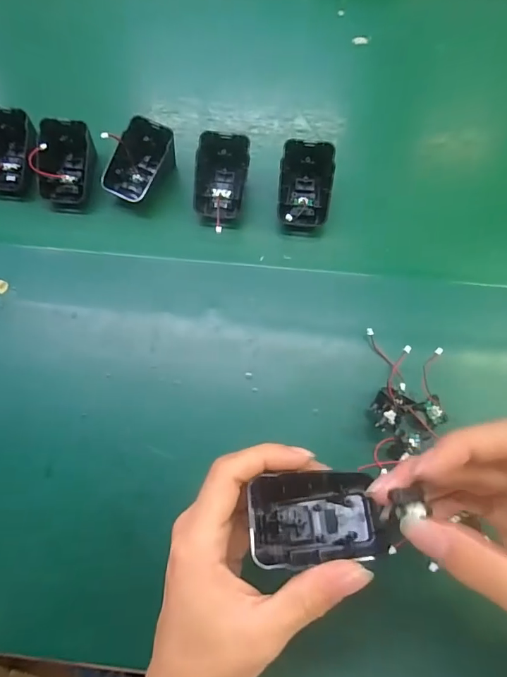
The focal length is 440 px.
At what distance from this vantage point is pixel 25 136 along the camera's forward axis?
0.387m

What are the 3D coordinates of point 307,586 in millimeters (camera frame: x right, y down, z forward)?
(25, 114, 200)

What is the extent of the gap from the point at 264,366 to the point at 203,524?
0.152 meters

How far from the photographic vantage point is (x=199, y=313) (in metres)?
0.355

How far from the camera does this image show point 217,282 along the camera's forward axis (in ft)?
1.165

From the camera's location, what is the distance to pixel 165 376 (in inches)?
13.47

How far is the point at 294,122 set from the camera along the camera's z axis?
0.424 m

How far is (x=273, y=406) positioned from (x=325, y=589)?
15.3 centimetres

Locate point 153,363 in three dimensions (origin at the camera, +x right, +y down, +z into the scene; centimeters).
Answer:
(-7.9, 2.0, 34.7)

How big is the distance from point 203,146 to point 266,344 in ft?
0.579

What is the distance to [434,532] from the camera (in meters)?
0.188

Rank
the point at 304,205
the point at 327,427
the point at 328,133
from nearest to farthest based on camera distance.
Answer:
the point at 327,427 → the point at 304,205 → the point at 328,133

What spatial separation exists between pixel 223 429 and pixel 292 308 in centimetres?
10.9

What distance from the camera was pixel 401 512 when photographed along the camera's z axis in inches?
7.74

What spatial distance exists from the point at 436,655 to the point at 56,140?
0.477 meters

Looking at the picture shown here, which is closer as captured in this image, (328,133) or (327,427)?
(327,427)

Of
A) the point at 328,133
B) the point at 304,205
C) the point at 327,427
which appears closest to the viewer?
the point at 327,427

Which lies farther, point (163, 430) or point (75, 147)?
point (75, 147)

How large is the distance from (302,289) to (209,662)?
24.6 centimetres

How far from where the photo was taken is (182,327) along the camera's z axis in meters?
0.353

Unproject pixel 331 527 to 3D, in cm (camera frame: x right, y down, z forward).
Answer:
(4.3, 10.3, 23.9)

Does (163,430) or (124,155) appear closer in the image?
(163,430)

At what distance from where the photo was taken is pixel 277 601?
0.206 meters
